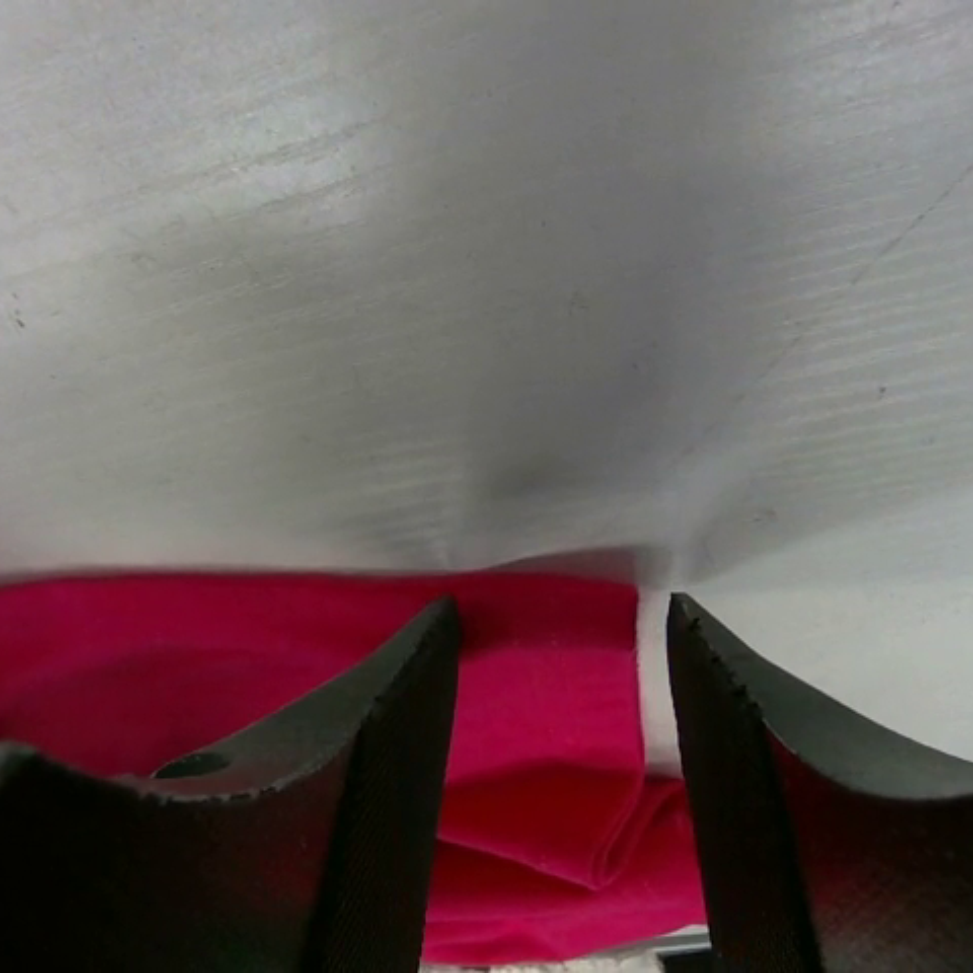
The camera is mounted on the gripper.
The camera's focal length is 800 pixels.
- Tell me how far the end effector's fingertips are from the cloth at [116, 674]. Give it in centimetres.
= 9.6
